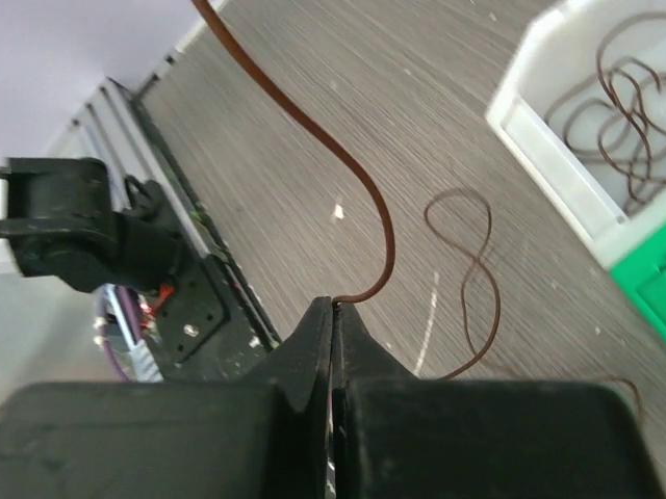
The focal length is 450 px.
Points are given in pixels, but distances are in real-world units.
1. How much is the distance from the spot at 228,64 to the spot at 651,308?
Roughly 440 mm.
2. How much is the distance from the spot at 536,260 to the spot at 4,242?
Roughly 346 mm.
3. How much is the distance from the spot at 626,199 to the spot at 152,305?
Roughly 388 mm.
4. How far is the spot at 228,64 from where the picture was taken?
481 mm, roughly.
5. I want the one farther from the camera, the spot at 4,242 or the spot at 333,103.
The spot at 333,103 is further.
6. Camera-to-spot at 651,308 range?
Approximately 212 mm.
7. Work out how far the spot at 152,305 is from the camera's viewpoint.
The depth is 424 mm.
